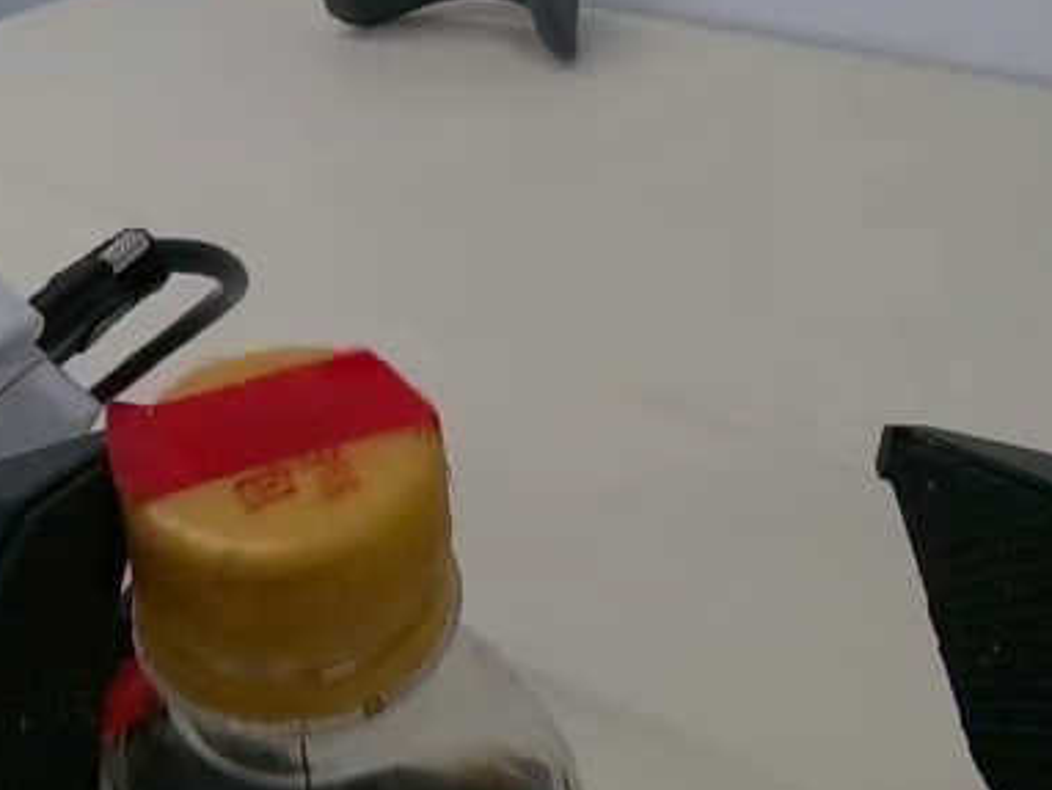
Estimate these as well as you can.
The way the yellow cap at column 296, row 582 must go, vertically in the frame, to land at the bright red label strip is up.
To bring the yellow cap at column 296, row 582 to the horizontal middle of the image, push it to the right.
